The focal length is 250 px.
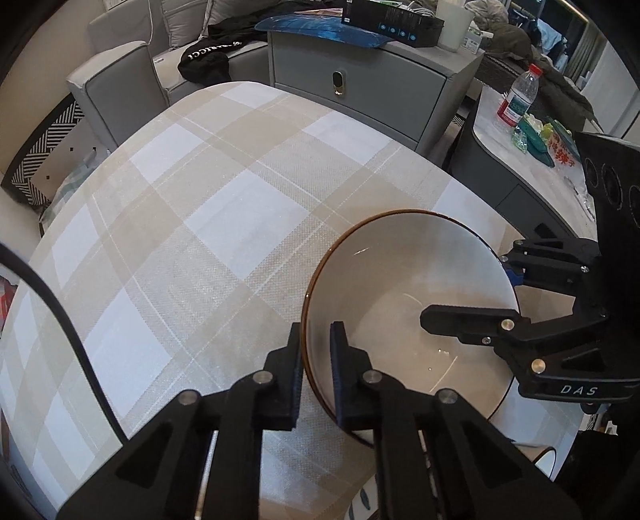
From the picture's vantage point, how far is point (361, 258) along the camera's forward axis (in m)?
0.123

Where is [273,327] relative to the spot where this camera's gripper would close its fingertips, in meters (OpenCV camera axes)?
(-0.029, 0.005, 0.023)

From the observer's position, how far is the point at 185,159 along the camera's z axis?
206 millimetres

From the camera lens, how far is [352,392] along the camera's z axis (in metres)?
0.073

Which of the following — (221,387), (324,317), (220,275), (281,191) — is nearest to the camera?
(324,317)

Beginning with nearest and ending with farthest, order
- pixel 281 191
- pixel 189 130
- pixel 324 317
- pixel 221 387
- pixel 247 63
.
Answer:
pixel 324 317
pixel 221 387
pixel 281 191
pixel 189 130
pixel 247 63

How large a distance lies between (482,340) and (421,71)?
43.1 cm

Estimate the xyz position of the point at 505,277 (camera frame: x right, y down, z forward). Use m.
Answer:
(0.102, 0.006, 0.105)

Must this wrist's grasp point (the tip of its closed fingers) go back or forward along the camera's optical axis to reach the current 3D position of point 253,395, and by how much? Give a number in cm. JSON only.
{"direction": "back", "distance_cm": 6.1}

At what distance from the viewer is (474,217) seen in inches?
7.74

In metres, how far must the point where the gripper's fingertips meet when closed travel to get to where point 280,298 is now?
0.042

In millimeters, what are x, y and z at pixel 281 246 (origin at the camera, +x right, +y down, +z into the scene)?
(-26, -14, 175)

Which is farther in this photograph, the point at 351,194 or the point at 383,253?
the point at 351,194

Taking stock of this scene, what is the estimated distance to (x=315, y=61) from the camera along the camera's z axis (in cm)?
39.3

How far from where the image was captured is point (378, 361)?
0.142 meters

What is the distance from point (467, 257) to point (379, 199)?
9.6 cm

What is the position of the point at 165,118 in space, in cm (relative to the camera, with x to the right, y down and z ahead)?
(-20.3, -19.6, 23.6)

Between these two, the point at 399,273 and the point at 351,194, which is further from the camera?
the point at 351,194

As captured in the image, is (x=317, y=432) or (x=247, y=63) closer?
(x=317, y=432)

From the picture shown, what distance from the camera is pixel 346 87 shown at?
0.417m

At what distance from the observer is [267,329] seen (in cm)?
15.3

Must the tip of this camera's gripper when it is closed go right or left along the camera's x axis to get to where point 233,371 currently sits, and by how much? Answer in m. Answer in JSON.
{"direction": "left", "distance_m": 0.054}

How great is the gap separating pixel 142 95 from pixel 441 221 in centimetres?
68.2

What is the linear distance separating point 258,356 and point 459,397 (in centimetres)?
12.0

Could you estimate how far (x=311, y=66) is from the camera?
0.411 m

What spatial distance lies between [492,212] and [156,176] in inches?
13.59

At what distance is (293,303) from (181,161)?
7.26 inches
